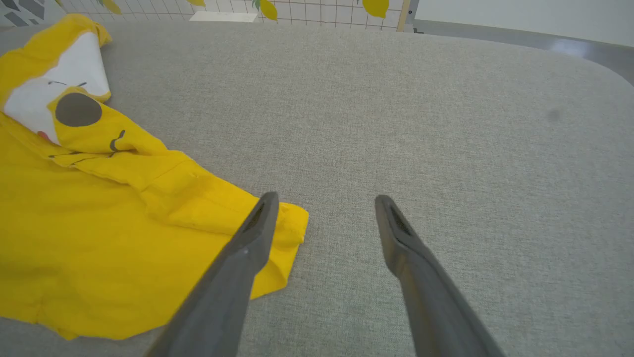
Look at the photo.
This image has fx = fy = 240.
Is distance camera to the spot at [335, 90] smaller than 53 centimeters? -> yes
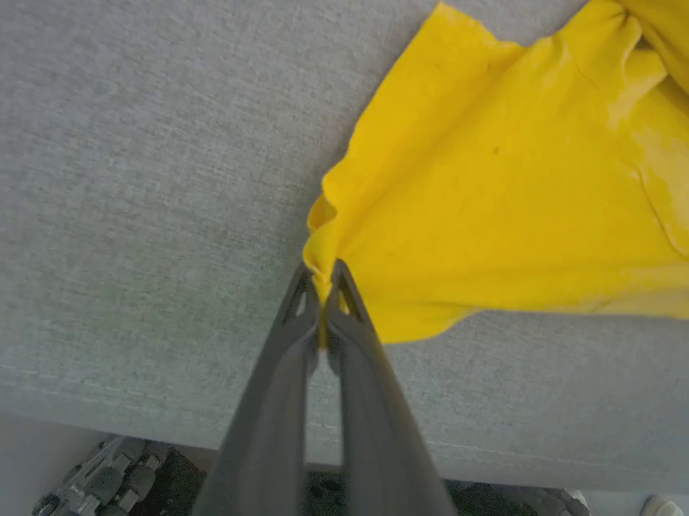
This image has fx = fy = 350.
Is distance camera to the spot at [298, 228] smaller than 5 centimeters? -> no
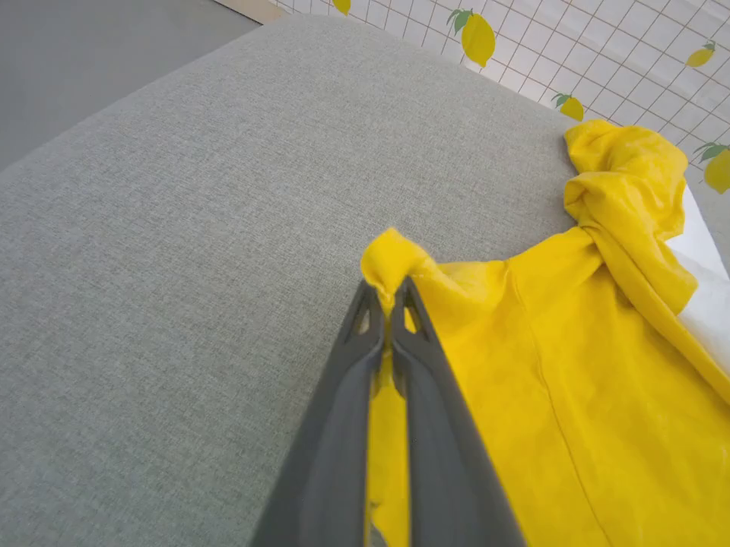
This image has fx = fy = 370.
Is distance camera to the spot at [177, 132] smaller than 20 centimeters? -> no
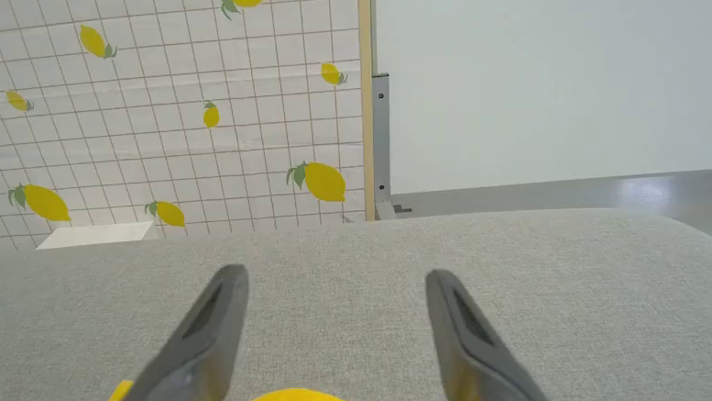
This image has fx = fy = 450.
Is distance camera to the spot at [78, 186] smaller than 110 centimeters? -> yes
